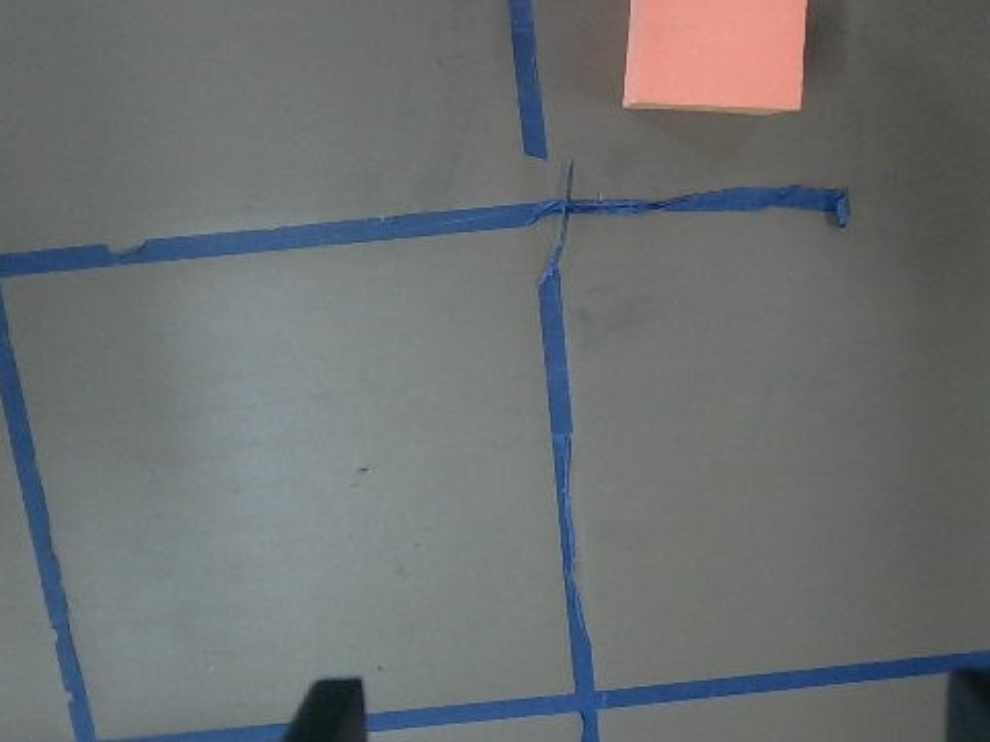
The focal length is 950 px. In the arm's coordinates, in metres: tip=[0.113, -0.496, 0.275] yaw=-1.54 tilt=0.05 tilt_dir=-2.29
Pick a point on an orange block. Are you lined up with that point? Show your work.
Orange block: pixel (719, 1)
Going straight down, the gripper lands at: (586, 394)
Error right in the picture: about 0.049 m
Error up in the picture: about 0.156 m
Picture right, in the arm's axes = (cos(yaw), sin(yaw)) = (cos(-1.54), sin(-1.54)) = (0.031, -1.000)
Picture up, in the arm's axes = (-sin(yaw), cos(yaw)) = (1.000, 0.031)
Move = error right * picture right + error up * picture up = 0.049 * (0.031, -1.000) + 0.156 * (1.000, 0.031) = (0.158, -0.044) m
Goal = tip + move = (0.113, -0.496) + (0.158, -0.044) = (0.271, -0.540) m
Length of the move = sqrt(0.158^2 + (-0.044)^2) = 0.164 m
Lined up (within 0.02 m)? 0.164 >= 0.02, so no
